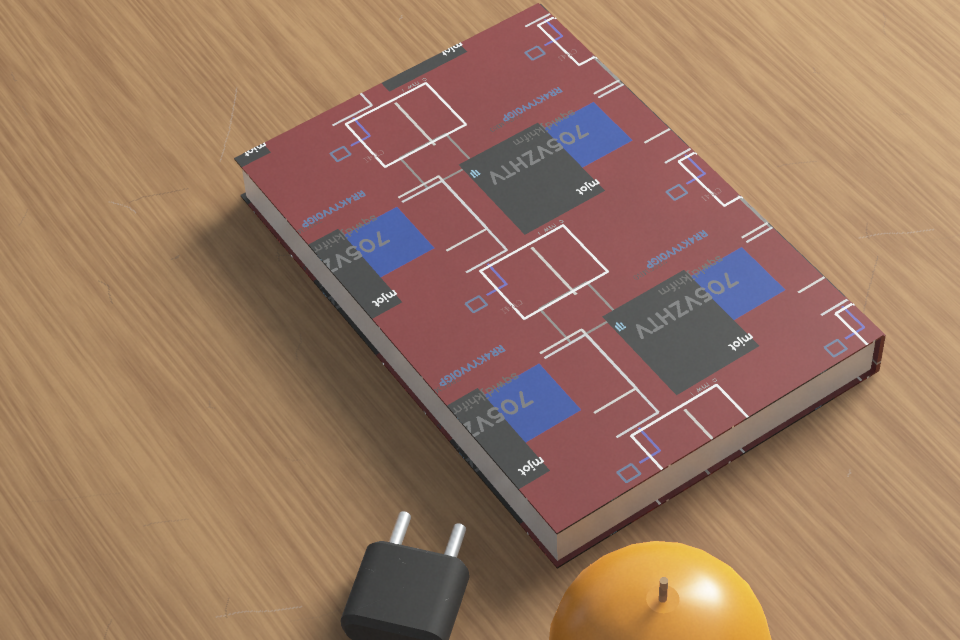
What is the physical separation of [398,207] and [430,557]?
0.146 m

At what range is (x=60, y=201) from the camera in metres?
0.859

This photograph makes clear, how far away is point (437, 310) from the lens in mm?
793

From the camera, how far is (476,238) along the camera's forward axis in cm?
81.3

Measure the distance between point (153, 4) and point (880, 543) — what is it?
1.227 ft

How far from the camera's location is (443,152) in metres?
0.840

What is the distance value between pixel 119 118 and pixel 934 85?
316 mm

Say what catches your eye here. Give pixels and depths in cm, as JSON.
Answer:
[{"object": "book", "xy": [557, 278], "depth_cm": 80.0}]

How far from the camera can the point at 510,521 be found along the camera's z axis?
763mm

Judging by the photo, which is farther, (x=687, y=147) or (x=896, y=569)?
(x=687, y=147)

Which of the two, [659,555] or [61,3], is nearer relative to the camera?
[659,555]

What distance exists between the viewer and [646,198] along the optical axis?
0.822m

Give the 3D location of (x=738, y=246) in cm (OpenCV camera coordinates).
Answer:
(9.1, -2.6, 80.7)

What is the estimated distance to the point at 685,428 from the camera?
759 millimetres

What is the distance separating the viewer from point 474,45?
34.40 inches

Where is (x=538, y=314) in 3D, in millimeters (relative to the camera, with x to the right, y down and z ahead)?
(20, -2, 791)

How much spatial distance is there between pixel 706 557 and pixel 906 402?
0.444 feet
